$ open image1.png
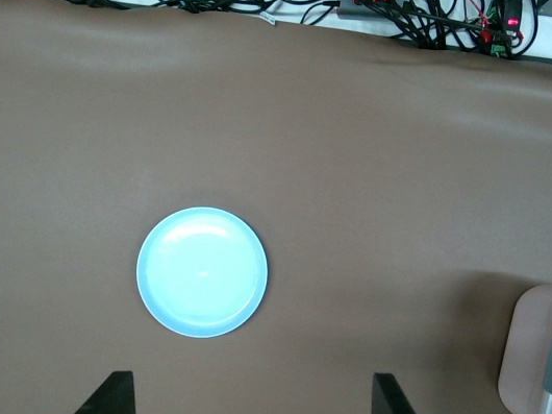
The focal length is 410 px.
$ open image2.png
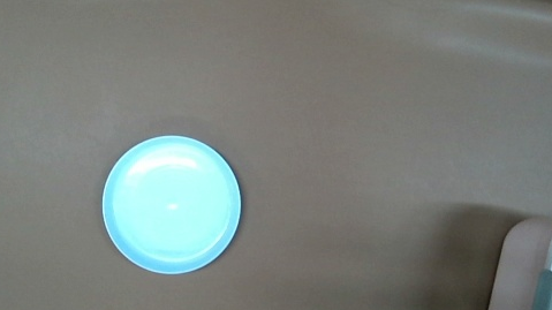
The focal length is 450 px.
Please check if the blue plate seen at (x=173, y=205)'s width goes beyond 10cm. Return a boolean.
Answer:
true
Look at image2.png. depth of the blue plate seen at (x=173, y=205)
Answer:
61.2cm
